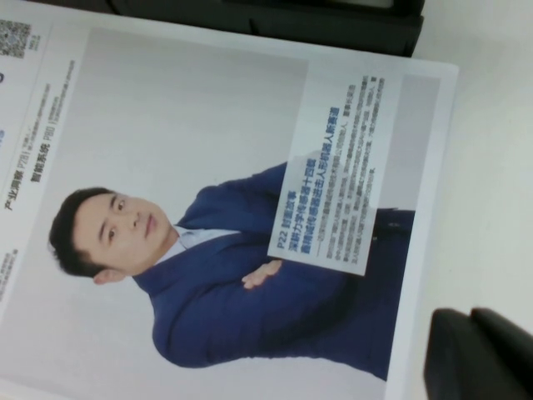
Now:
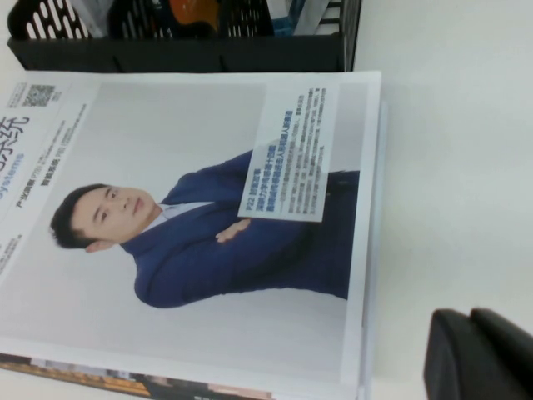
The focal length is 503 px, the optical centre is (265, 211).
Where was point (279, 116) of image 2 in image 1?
[322, 114]
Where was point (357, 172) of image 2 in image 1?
[412, 212]
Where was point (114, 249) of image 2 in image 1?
[126, 283]
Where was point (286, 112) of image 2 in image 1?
[331, 110]
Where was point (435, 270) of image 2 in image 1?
[475, 301]
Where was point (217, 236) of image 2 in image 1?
[244, 279]
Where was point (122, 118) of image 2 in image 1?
[123, 91]
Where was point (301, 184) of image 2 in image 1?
[343, 220]
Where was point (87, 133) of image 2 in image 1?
[79, 109]
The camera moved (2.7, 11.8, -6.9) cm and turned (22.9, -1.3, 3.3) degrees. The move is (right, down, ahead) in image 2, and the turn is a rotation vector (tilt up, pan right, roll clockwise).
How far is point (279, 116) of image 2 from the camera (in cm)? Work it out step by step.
In image 1: (322, 114)
Lens distortion: small
Corrected for the turn = (322, 114) rotated by (-22.9, 1.3, -3.3) degrees = (334, 314)
Disparity in y = 314 - 116 = 198 px
Pixels from centre = 314 - 211 = 103 px
Depth = (focal length * move down - pixels from centre * move ahead) / disparity = (503 * 11.8 - 103 * (-6.9)) / 198 = (5935.4 - (-710.7)) / 198 = 6646.1 / 198 = 33.6 cm
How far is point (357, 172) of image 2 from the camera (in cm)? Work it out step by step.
In image 1: (412, 212)
Lens distortion: small
Corrected for the turn = (412, 212) rotated by (-22.9, 1.3, -3.3) degrees = (443, 415)
Disparity in y = 415 - 172 = 243 px
Pixels from centre = 415 - 211 = 204 px
Depth = (focal length * move down - pixels from centre * move ahead) / disparity = (503 * 11.8 - 204 * (-6.9)) / 243 = (5935.4 - (-1407.6)) / 243 = 7343 / 243 = 30.2 cm
